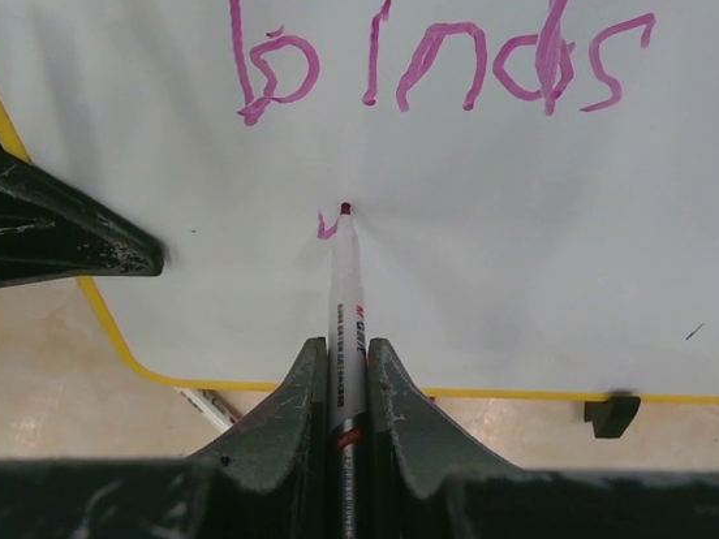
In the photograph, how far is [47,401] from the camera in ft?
0.962

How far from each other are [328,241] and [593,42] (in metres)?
0.102

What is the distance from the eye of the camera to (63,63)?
0.153m

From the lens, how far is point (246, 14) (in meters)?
0.141

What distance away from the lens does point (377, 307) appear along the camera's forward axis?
0.735 feet

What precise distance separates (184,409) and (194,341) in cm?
6.6

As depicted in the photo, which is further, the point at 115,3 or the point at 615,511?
the point at 115,3

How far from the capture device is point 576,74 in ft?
0.488

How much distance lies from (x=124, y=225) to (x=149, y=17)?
0.247ft

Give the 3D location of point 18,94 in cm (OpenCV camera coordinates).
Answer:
(-9.6, -5.0, 16.0)

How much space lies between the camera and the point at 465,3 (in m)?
0.137

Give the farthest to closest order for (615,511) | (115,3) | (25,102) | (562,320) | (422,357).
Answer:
1. (422,357)
2. (562,320)
3. (25,102)
4. (115,3)
5. (615,511)

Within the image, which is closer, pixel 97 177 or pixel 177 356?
pixel 97 177

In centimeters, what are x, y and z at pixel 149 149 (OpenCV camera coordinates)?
(-6.4, -3.7, 17.3)

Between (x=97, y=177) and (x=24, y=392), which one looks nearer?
(x=97, y=177)

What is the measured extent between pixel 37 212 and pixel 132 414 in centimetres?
14.8

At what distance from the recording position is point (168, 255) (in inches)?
8.15

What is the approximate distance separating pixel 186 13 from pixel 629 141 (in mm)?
127

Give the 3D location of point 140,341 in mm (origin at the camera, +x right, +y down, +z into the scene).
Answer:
(-96, 32, 249)

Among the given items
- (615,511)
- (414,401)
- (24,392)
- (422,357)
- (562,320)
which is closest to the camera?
(615,511)

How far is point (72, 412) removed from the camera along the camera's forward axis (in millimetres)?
294

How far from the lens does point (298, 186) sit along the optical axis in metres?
0.181

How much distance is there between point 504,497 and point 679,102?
0.516 feet
